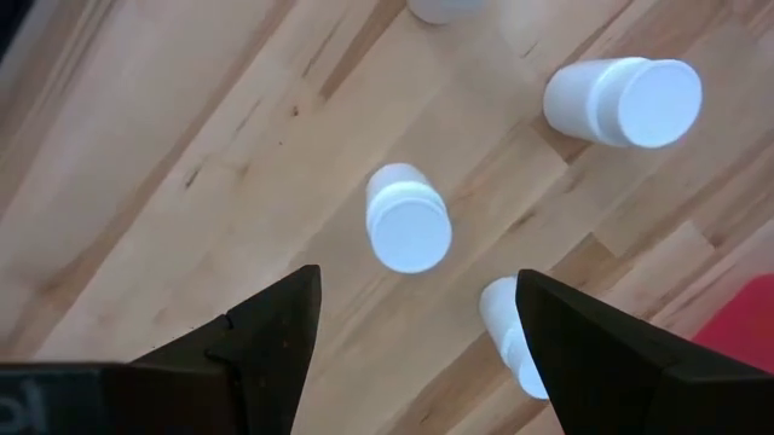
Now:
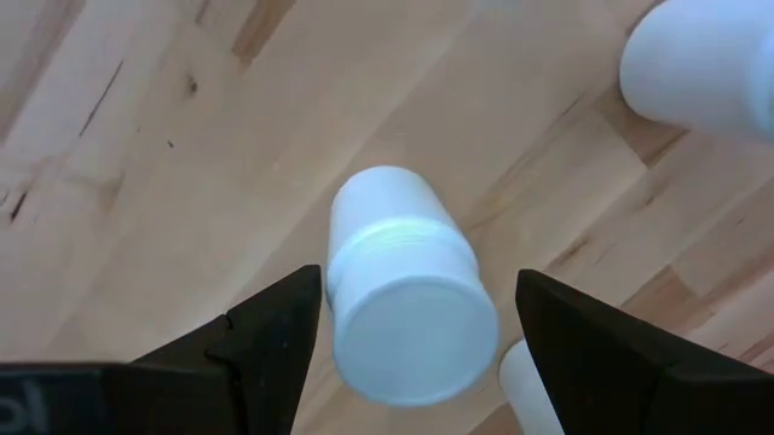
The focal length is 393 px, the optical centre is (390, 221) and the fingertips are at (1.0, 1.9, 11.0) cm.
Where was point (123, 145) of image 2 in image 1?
[254, 145]
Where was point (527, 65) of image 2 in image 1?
[486, 101]
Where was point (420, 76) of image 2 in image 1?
[422, 109]
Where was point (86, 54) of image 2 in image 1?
[242, 95]
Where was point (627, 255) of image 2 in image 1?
[561, 224]
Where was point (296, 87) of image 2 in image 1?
[352, 114]
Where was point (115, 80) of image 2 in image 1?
[255, 109]
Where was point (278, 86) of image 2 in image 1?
[343, 113]
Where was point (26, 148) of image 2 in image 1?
[202, 145]
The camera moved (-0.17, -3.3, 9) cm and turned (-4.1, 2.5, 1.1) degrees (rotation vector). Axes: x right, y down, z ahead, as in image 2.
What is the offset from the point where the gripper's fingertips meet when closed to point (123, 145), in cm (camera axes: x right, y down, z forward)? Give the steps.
In image 1: (254, 145)
Lens distortion: small
Corrected for the turn = (254, 145) rotated by (4.1, -2.5, -1.1) degrees = (230, 117)
Disparity in x = 230 - 123 = 107 px
Pixels from centre = 230 - 390 = -160 px
Depth = (focal length * move right - pixels from centre * move ahead) / disparity = (393 * (-0.17) - (-160) * 9) / 107 = (-66.81 - (-1440)) / 107 = 1373.19 / 107 = 12.8 cm
Right of the camera = (x - centre x) * depth / focal length = (123 - 390) * 12.8 / 393 = -8.7 cm
Down from the camera = (y - centre y) * depth / focal length = (145 - 221) * 12.8 / 393 = -2.5 cm
From the fingertips = (right, down, depth) - fingertips = (-8.7, -2.5, 12.8) - (1.0, 1.9, 11.0) = (-9.7, -4.4, 1.8) cm
Between the fingers? no
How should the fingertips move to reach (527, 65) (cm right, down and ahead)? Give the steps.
In image 1: (486, 101)
Lens distortion: small
Corrected for the turn = (486, 101) rotated by (4.1, -2.5, -1.1) degrees = (468, 69)
Disparity in x = 468 - 527 = -59 px
Pixels from centre = 468 - 390 = 78 px
Depth = (focal length * move right - pixels from centre * move ahead) / disparity = (393 * (-0.17) - 78 * 9) / (-59) = (-66.81 - 702) / (-59) = -768.81 / (-59) = 13.0 cm
Right of the camera = (x - centre x) * depth / focal length = (527 - 390) * 13.0 / 393 = 4.5 cm
Down from the camera = (y - centre y) * depth / focal length = (65 - 221) * 13.0 / 393 = -5.2 cm
From the fingertips = (right, down, depth) - fingertips = (4.5, -5.2, 13.0) - (1.0, 1.9, 11.0) = (3.5, -7.1, 2.0) cm
Between the fingers? no
